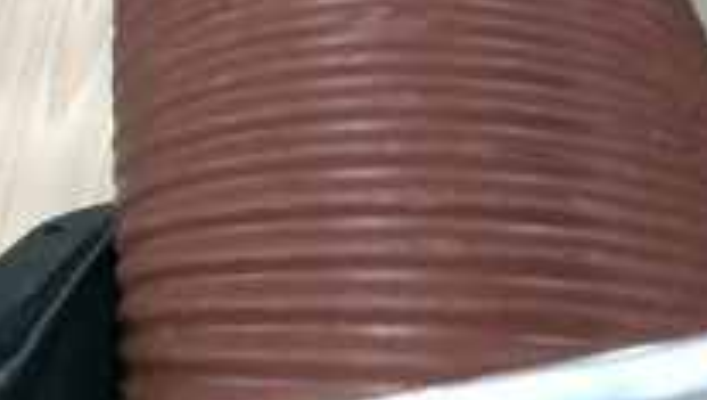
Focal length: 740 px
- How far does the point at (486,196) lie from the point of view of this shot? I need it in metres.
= 0.058
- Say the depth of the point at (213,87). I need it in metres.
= 0.067
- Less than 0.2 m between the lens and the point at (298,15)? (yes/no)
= yes
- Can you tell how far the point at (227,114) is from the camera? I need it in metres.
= 0.066
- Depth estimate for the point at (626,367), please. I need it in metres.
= 0.055
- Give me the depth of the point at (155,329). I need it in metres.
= 0.070
